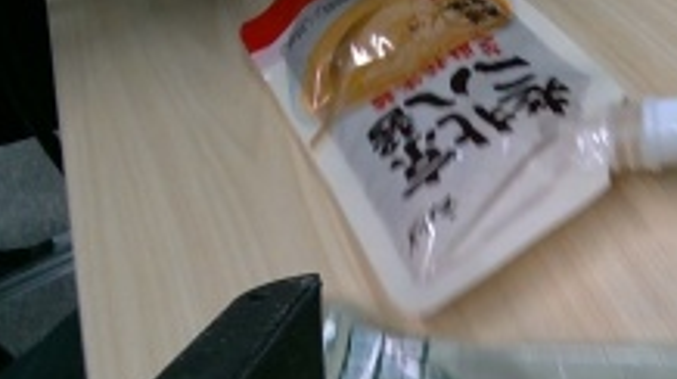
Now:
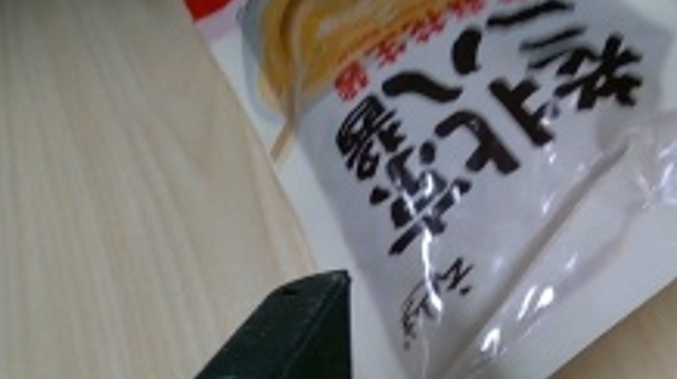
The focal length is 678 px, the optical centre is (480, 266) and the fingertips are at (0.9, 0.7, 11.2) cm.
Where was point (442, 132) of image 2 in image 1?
[441, 124]
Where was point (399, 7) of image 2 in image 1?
[419, 59]
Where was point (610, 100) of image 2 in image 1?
[548, 111]
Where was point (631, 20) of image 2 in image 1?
[565, 69]
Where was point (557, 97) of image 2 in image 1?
[515, 110]
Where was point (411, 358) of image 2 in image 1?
[413, 259]
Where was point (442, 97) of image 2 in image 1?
[441, 104]
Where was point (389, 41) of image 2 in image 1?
[412, 78]
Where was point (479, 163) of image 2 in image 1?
[463, 140]
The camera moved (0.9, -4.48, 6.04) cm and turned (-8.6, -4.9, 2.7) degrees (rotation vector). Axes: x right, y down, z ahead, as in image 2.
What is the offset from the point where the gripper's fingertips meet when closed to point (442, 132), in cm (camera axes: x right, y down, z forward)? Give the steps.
Match in image 1: (441, 124)
Lens distortion: small
Without the rotation = (441, 124) rotated by (8.6, 4.9, -2.7) degrees = (489, 15)
Parallax in y = 15 - 132 = -117 px
Pixels from centre = 15 - 266 = -251 px
Depth = (focal length * move down - pixels from centre * move ahead) / parallax = (678 * (-4.48) - (-251) * 6.04) / (-117) = (-3037.44 - (-1516.04)) / (-117) = -1521.4 / (-117) = 13.0 cm
Right of the camera = (x - centre x) * depth / focal length = (442 - 480) * 13.0 / 678 = -0.7 cm
Down from the camera = (y - centre y) * depth / focal length = (132 - 266) * 13.0 / 678 = -2.6 cm
Offset = (right, down, depth) - fingertips = (-0.7, -2.6, 13.0) - (0.9, 0.7, 11.2) = (-1.6, -3.3, 1.8) cm
Is that point where the fingertips would close? no
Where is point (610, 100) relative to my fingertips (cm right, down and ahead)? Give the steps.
Match in image 1: (548, 111)
Lens distortion: small
Without the rotation = (548, 111) rotated by (8.6, 4.9, -2.7) degrees = (602, -8)
Parallax in y = -8 - 100 = -108 px
Pixels from centre = -8 - 266 = -274 px
Depth = (focal length * move down - pixels from centre * move ahead) / parallax = (678 * (-4.48) - (-274) * 6.04) / (-108) = (-3037.44 - (-1654.96)) / (-108) = -1382.48 / (-108) = 12.8 cm
Right of the camera = (x - centre x) * depth / focal length = (610 - 480) * 12.8 / 678 = 2.5 cm
Down from the camera = (y - centre y) * depth / focal length = (100 - 266) * 12.8 / 678 = -3.1 cm
Offset = (right, down, depth) - fingertips = (2.5, -3.1, 12.8) - (0.9, 0.7, 11.2) = (1.6, -3.8, 1.6) cm
Is that point where the fingertips would close? no
